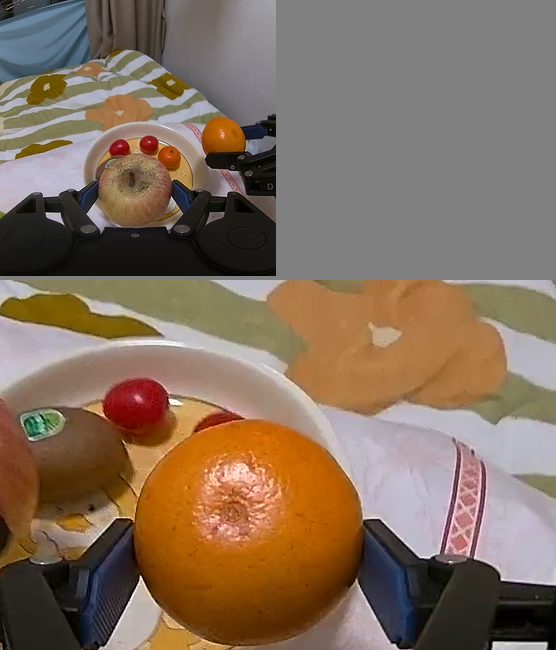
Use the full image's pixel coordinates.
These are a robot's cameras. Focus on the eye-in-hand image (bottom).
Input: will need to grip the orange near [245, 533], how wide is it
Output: 2.0 inches
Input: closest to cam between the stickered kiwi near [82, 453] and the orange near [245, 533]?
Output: the orange
